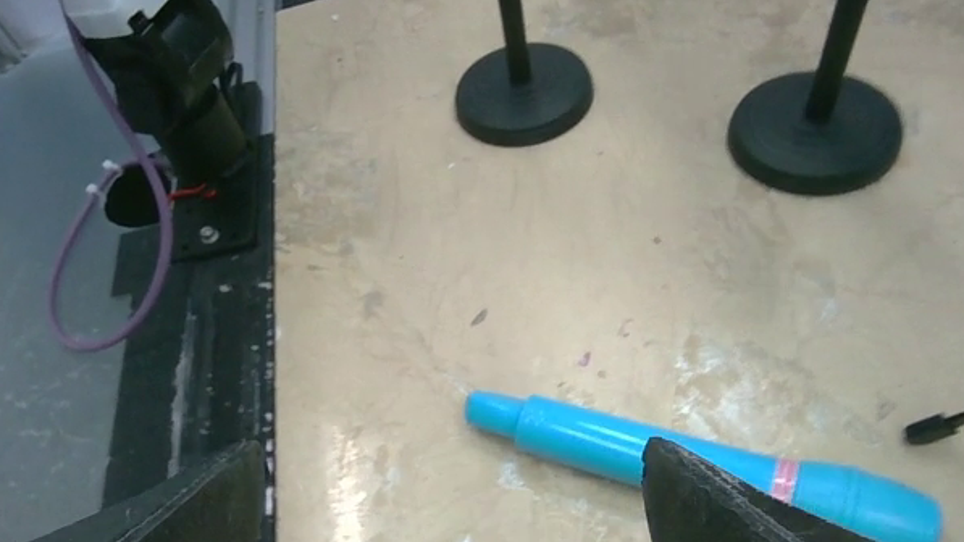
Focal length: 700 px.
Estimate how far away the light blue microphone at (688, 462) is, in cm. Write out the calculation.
True size ~ 23.3 cm
Edges: (467, 407), (939, 526)
Size in the image = sqrt((939 - 467)**2 + (526 - 407)**2) = 487 px
Depth = focal length * true size / size in the image = 700 * 23.3 / 487 = 33.5 cm
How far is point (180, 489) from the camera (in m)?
0.11
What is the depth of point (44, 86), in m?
0.70
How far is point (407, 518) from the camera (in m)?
0.40
